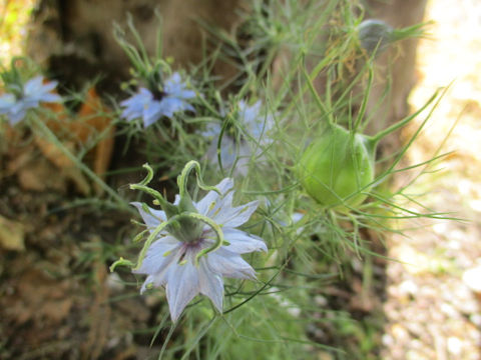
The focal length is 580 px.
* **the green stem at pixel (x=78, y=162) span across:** 0.2cm
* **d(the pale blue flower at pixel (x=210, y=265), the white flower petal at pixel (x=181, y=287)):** 0.9cm
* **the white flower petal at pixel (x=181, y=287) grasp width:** 0.8cm
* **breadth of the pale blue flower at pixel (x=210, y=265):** 3.9cm
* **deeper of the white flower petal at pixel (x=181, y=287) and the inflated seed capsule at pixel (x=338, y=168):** The inflated seed capsule
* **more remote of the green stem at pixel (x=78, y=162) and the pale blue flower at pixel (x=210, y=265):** The green stem
